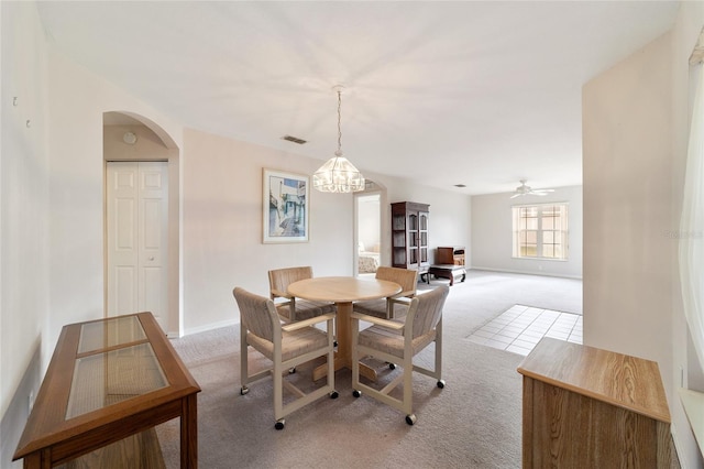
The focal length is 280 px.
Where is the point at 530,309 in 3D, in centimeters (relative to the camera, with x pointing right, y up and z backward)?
(282, -119, -440)

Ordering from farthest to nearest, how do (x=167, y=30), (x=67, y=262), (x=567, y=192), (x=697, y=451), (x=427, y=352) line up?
(x=567, y=192) > (x=427, y=352) > (x=67, y=262) > (x=167, y=30) > (x=697, y=451)

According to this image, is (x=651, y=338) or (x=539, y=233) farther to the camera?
(x=539, y=233)

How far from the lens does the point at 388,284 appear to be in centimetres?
264

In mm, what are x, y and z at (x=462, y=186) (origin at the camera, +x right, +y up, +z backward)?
(2839, 1229, -7168)

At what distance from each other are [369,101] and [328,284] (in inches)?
67.8

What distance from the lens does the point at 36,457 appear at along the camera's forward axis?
804 mm

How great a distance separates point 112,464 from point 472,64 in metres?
3.11

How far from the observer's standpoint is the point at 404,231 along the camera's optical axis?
19.5 feet

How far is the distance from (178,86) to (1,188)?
1666 millimetres

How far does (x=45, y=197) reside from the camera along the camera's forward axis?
1844 millimetres

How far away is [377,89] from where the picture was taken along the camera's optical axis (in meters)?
2.32

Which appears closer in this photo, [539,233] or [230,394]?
[230,394]

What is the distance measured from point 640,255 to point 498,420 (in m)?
1.38

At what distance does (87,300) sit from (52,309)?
0.23 meters

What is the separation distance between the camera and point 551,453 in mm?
1120

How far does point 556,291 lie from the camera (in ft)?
18.5

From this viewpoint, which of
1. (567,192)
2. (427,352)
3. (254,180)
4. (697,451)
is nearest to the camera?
(697,451)

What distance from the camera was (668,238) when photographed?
1.59 meters

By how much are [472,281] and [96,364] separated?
692cm

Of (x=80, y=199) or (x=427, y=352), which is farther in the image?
(x=427, y=352)

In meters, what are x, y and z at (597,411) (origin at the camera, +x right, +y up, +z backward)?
(0.91, -0.65, -1.03)

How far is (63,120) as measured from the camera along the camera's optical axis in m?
2.00
